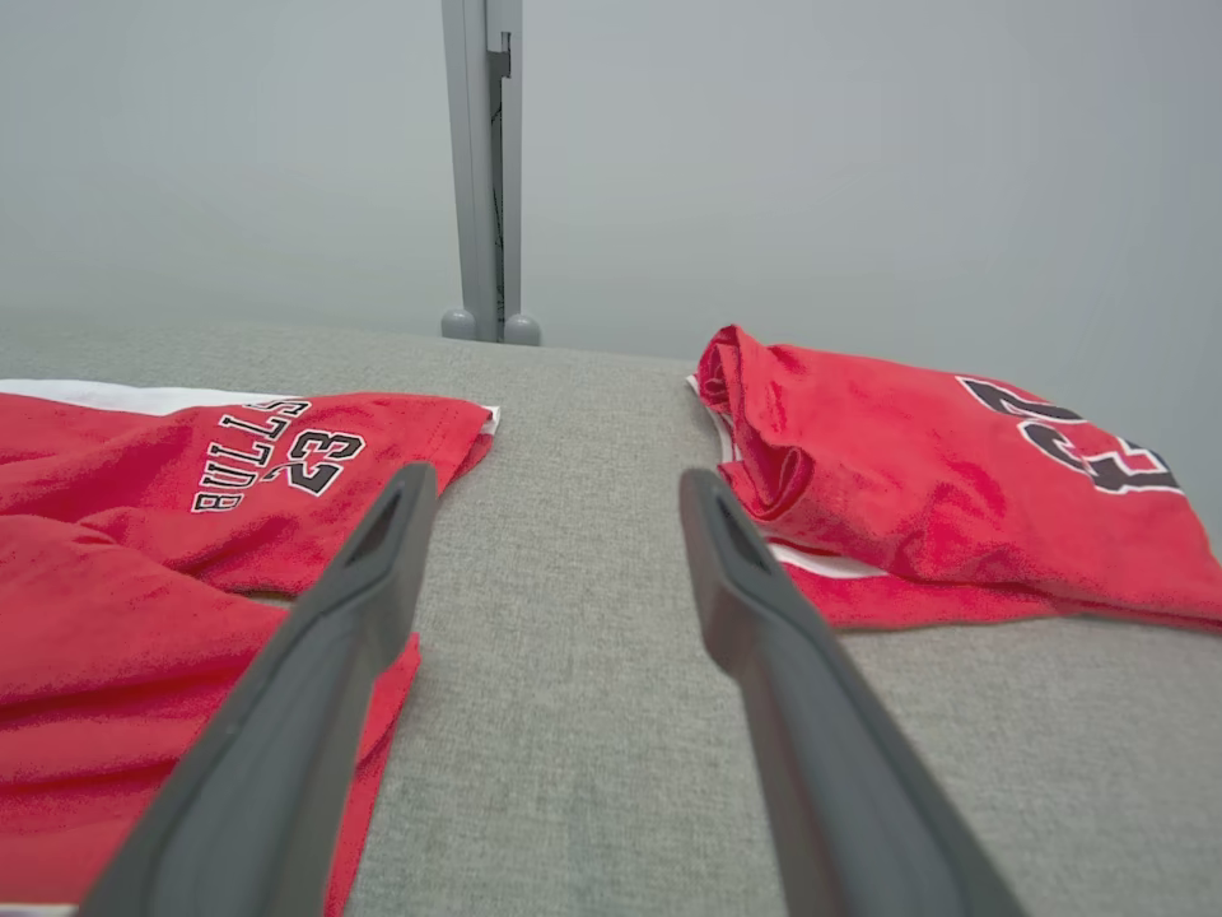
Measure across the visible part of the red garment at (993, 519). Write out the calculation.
Real size ~ 19.5 cm
Edges: (723, 463), (1218, 566)
Size in the image = sqrt((1218 - 723)**2 + (566 - 463)**2) = 506 px
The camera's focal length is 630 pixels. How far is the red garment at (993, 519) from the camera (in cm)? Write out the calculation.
Depth = focal length * real size / size in the image = 630 * 19.5 / 506 = 24.3 cm
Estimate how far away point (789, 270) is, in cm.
60.4
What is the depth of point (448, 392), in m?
0.336
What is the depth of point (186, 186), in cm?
64.1
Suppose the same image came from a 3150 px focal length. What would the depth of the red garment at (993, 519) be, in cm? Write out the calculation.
Depth = focal length * real size / size in the image = 3150 * 19.5 / 506 = 121.4 cm
